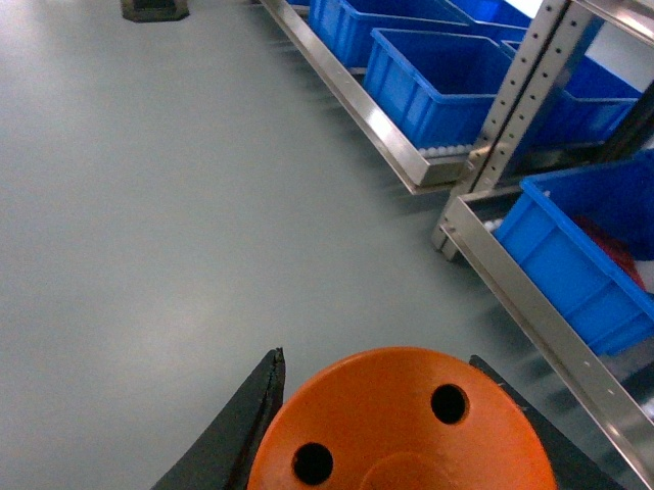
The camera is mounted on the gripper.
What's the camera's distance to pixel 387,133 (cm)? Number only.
117.4
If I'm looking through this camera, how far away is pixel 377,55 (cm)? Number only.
119.0
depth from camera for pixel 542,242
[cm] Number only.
82.9
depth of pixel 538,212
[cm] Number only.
82.0
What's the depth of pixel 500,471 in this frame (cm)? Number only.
6.4
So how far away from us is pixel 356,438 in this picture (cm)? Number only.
6.3
